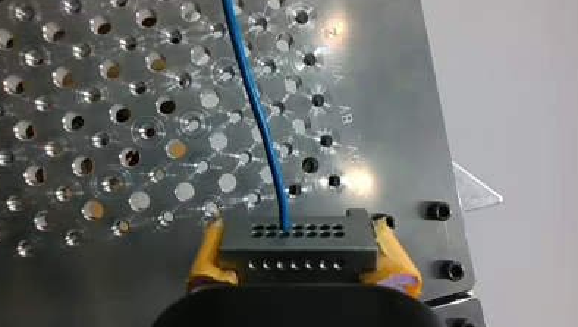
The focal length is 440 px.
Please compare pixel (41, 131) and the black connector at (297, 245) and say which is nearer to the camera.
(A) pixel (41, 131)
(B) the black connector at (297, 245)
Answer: B
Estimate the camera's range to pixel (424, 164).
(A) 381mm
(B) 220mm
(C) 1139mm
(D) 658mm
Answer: B
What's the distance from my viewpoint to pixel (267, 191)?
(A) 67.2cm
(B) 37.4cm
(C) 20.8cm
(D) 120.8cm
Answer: C
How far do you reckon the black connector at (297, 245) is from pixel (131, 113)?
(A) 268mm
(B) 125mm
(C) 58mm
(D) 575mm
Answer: B
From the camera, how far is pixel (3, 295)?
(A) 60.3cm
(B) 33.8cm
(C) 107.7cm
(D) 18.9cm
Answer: D
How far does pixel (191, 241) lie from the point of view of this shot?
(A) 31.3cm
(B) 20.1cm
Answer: B
